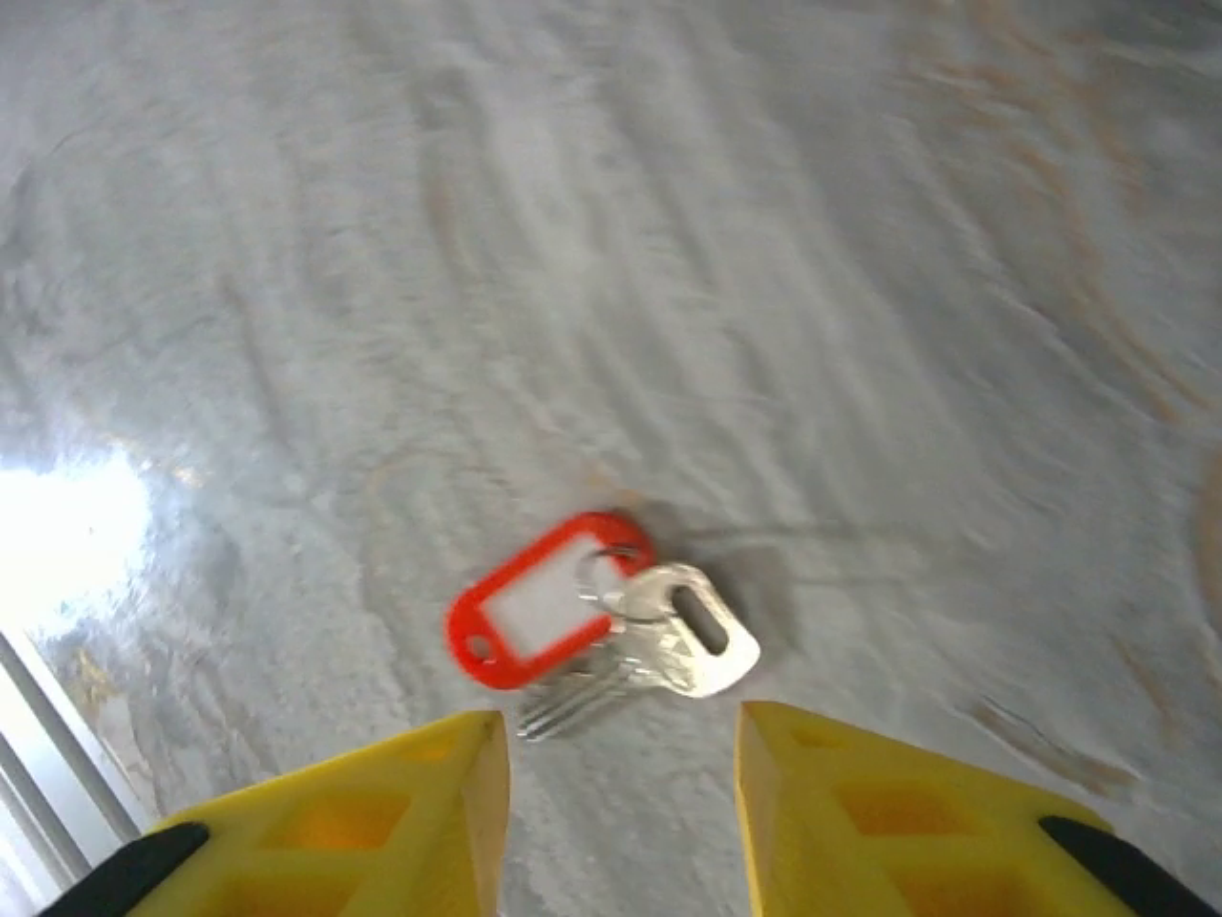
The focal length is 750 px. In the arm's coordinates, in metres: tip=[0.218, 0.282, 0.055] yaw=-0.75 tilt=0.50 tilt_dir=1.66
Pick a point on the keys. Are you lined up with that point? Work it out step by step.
Keys: pixel (602, 621)
Going straight down, the gripper lands at: (708, 636)
Offset right in the picture ≈ -0.020 m
Offset up in the picture ≈ 0.001 m
Picture right, in the arm's axes = (cos(yaw), sin(yaw)) = (cos(-0.75), sin(-0.75)) = (0.732, -0.682)
Picture up, in the arm's axes = (-sin(yaw), cos(yaw)) = (0.682, 0.732)
Move = offset right × picture right + offset up × picture up = -0.020 × (0.732, -0.682) + 0.001 × (0.682, 0.732) = (-0.014, 0.014) m
New position = tip + move = (0.218, 0.282) + (-0.014, 0.014) = (0.204, 0.296) m
Distance to move = √((-0.014)² + 0.014²) = 0.01980 m
Lined up (within 0.02 m)? 0.01980 < 0.02, so yes
